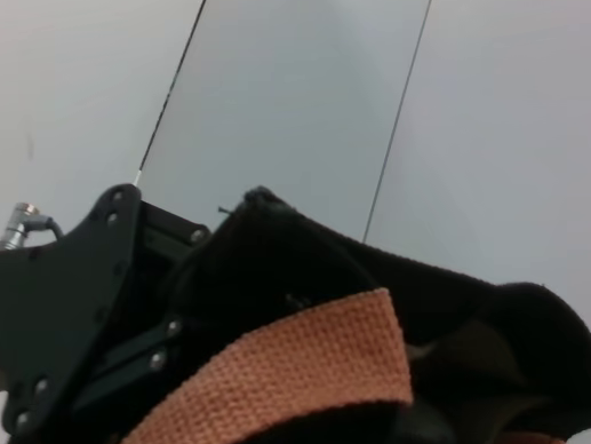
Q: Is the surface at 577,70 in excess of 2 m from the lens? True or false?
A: False.
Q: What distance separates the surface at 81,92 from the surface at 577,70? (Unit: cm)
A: It's about 59.0 cm.
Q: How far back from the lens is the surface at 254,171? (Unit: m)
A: Depth: 0.854 m.
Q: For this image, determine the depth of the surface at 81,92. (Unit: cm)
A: Roughly 89.2 cm from the viewpoint.
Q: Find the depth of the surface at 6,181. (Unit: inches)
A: Roughly 32.1 in.
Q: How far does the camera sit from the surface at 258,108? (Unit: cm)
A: The camera is 89.5 cm from the surface at 258,108.
